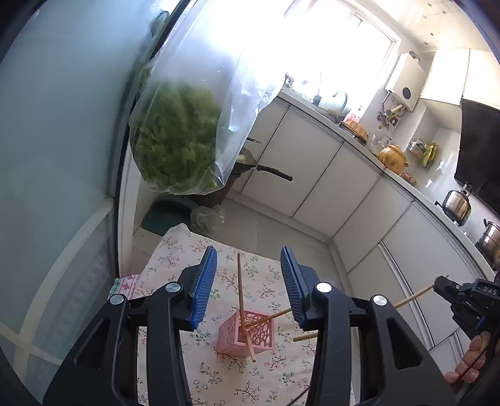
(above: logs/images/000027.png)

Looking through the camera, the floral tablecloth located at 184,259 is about 17.9 inches away.
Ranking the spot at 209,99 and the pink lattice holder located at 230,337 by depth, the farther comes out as the pink lattice holder located at 230,337.
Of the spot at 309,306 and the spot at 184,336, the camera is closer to the spot at 309,306.
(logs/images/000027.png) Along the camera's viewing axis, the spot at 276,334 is 15.4 inches out.
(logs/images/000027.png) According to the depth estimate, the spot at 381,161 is 43.9 inches from the camera.
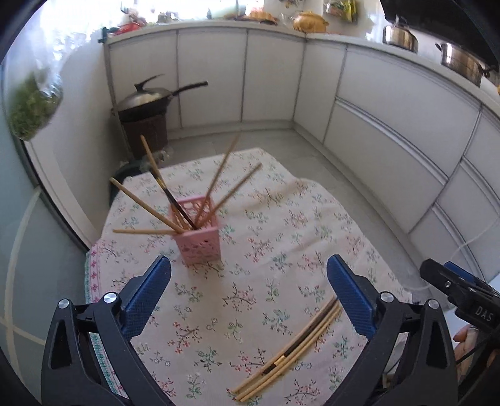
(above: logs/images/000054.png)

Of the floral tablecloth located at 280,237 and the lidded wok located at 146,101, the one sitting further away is the lidded wok.
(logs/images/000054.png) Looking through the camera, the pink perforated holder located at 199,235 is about 10.9 inches away.
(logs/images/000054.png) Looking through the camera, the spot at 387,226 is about 30.9 inches away.
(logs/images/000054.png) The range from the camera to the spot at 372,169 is 31.1 inches.
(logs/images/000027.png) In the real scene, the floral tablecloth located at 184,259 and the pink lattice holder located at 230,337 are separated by 9.5 inches, point to point.
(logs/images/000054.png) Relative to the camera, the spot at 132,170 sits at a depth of 31.4 inches.
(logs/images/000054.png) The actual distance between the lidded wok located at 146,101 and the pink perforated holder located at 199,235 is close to 29.5 inches.
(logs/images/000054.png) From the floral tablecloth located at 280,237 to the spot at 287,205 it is 3.8 inches.
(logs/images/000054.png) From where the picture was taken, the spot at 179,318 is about 10.3 inches away.
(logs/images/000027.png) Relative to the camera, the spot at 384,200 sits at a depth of 41.0 inches.
